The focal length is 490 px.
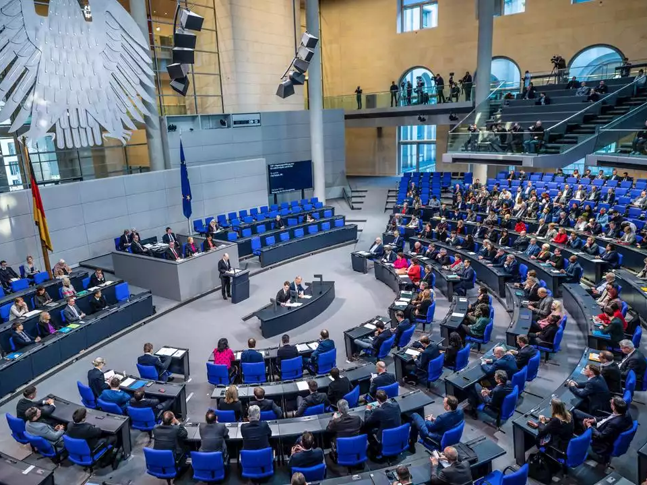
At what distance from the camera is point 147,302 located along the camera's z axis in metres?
12.3

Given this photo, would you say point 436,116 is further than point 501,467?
Yes

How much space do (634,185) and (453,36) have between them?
14.6m

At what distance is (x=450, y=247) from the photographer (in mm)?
15644

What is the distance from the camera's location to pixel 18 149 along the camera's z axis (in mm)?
16163

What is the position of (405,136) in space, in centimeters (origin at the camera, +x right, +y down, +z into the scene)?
(519, -681, 3202)

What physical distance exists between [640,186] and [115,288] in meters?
17.6

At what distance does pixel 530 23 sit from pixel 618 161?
12.4 m

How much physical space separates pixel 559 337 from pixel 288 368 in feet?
16.8

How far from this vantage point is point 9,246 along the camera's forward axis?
1427 cm

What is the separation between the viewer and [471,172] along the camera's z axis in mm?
27156

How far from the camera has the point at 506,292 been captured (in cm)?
1290

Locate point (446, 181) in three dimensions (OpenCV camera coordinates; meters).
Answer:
(6.09, -3.05, 25.08)

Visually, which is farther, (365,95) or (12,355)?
(365,95)

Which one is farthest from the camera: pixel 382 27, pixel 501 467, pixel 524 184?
pixel 382 27

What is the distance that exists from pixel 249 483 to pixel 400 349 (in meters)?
3.97

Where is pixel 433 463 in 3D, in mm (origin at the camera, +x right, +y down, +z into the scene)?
(1284, 2594, 5896)

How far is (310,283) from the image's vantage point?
13415mm

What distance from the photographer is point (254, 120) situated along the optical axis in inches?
922

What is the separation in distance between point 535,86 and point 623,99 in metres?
4.15

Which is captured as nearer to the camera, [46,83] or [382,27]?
[46,83]

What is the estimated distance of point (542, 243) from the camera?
48.3 feet

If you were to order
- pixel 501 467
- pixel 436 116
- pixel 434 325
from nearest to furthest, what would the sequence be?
pixel 501 467, pixel 434 325, pixel 436 116
